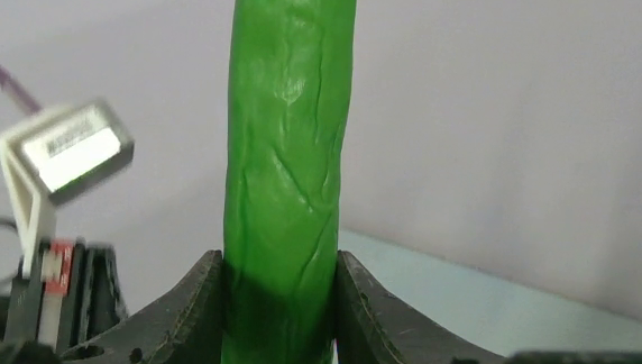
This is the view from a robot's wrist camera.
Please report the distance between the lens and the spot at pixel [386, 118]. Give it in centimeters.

About 72.5 centimeters.

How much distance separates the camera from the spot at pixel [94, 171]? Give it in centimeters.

19.3 centimeters.

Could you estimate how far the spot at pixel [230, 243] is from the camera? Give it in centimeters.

Close to 12.2 centimeters.

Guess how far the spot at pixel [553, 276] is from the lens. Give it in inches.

The depth is 25.8 inches.

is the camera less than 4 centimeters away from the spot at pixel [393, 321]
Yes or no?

no

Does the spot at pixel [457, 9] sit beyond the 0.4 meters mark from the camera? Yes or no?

yes

